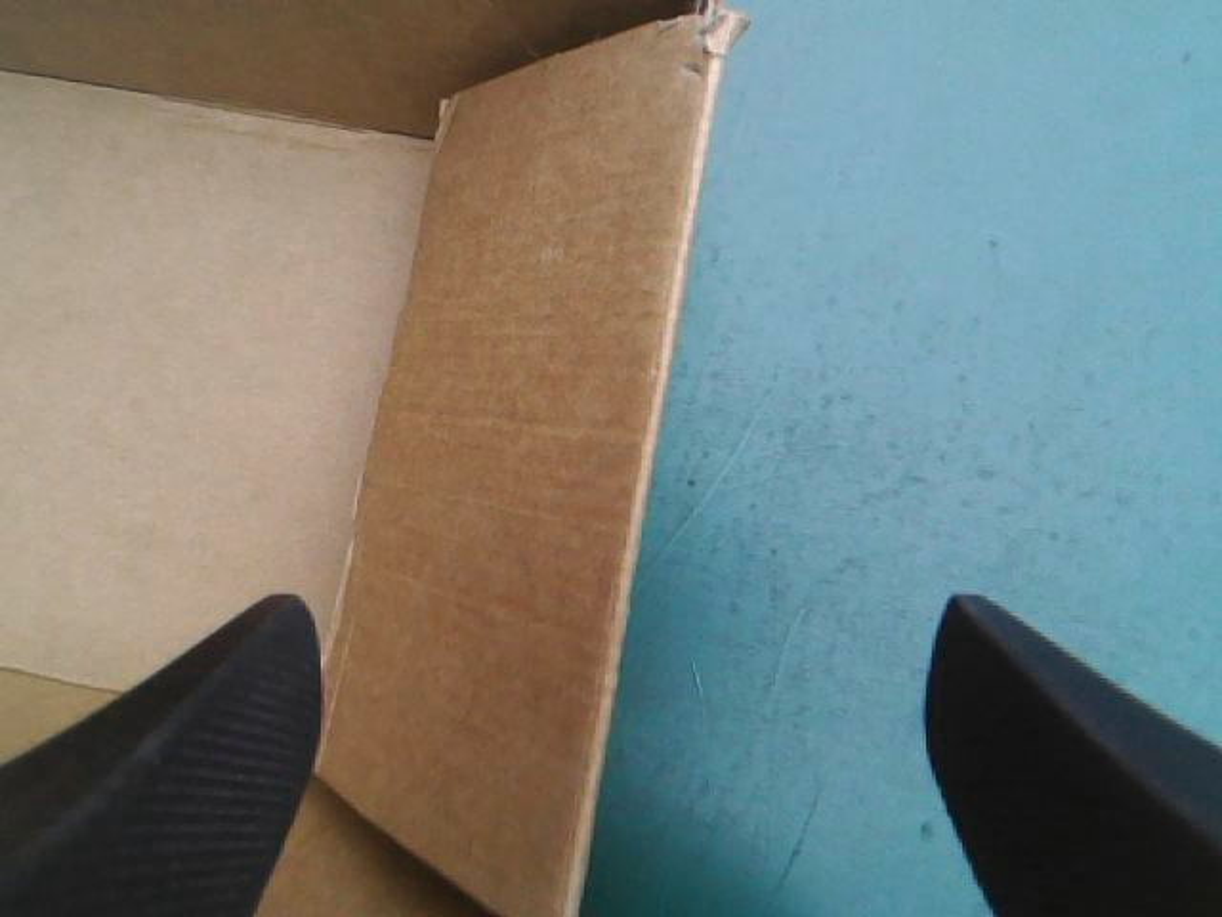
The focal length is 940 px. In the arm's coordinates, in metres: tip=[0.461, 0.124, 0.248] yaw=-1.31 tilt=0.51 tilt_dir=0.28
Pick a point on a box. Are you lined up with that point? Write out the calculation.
Box: at (337, 358)
Where the gripper would land: (618, 639)
Gap right in the image ≈ -0.087 m
Gap up in the image ≈ 0.071 m
Image right, in the arm's axes = (cos(yaw), sin(yaw)) = (cos(-1.31), sin(-1.31)) = (0.258, -0.966)
Image up, in the arm's axes = (-sin(yaw), cos(yaw)) = (0.966, 0.258)
Move = gap right * image right + gap up * image up = -0.087 * (0.258, -0.966) + 0.071 * (0.966, 0.258) = (0.046, 0.102) m
Target = tip + move = (0.461, 0.124) + (0.046, 0.102) = (0.507, 0.226) m
Length of the move = sqrt(0.046^2 + 0.102^2) = 0.112 m
Lined up (within 0.02 m)? 0.112 >= 0.02, so no
